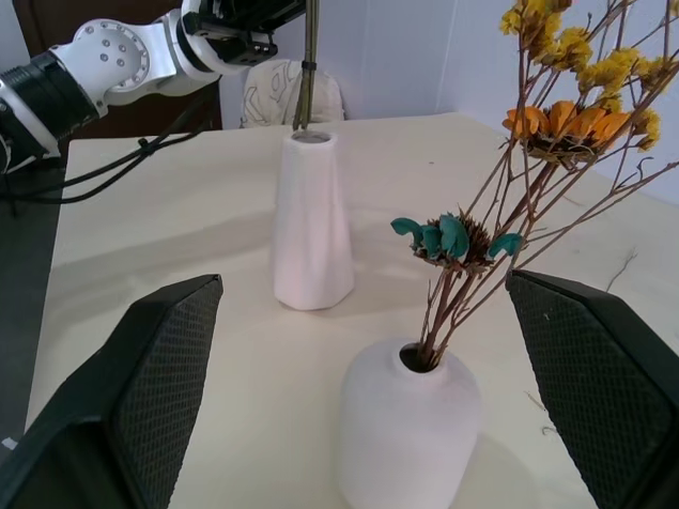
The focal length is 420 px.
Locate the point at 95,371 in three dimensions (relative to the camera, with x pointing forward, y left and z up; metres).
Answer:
(0.061, 0.036, -0.017)

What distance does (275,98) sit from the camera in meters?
1.320

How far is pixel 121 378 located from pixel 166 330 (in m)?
0.012

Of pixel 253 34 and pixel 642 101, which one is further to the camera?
pixel 253 34

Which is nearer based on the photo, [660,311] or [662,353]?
[662,353]

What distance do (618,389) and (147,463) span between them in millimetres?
73

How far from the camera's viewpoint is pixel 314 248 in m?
0.345

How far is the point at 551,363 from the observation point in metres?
0.085

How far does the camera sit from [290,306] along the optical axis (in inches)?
14.90

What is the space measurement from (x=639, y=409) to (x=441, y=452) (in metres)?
0.152

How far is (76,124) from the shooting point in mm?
328

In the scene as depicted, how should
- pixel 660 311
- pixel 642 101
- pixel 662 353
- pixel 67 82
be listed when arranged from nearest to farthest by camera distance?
pixel 662 353 < pixel 642 101 < pixel 67 82 < pixel 660 311

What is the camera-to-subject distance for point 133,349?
0.064m

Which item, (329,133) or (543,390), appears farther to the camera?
(329,133)

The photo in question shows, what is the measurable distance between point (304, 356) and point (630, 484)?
0.282 m

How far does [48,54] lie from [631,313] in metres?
0.394

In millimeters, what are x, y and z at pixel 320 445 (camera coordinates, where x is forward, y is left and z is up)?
(264, 12, -120)

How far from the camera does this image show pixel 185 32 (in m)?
0.313

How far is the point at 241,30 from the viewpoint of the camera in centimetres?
31.3

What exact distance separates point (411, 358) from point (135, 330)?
0.530ft

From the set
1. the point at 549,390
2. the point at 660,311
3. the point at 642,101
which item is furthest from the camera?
the point at 660,311

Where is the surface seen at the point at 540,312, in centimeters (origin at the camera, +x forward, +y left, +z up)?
(9.0, -4.3, -1.2)

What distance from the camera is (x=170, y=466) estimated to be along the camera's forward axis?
7.0cm
